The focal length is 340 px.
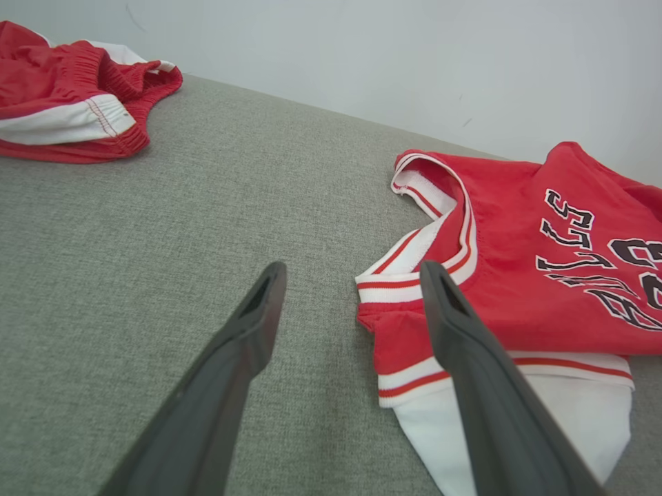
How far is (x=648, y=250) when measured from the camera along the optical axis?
0.247 m

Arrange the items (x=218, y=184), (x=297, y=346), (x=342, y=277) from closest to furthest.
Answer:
1. (x=297, y=346)
2. (x=342, y=277)
3. (x=218, y=184)

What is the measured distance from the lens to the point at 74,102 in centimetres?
18.8

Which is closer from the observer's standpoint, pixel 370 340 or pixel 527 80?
pixel 370 340

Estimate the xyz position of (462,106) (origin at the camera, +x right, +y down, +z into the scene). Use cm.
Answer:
(22.8, -24.8, 56.8)

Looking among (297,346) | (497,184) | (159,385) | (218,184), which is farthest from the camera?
(497,184)

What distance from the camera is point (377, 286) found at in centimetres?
17.1

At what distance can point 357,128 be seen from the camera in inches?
14.16

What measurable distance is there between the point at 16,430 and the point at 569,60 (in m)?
0.754

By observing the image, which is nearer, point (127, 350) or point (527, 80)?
point (127, 350)

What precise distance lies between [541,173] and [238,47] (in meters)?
0.474

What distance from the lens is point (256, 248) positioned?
0.186m

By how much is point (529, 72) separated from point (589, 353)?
54.6cm

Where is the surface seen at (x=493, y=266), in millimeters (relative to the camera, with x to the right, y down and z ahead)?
(106, 12, 210)

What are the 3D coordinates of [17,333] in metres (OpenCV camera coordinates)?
(-0.127, 0.034, 0.132)

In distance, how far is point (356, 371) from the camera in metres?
0.151

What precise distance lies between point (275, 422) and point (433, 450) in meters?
0.066

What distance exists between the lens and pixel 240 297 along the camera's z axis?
16.3 centimetres

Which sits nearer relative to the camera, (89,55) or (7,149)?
(7,149)

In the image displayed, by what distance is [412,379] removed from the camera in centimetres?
13.8

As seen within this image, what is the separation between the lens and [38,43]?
308mm

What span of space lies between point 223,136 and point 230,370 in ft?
0.777

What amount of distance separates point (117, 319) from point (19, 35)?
1.087 ft
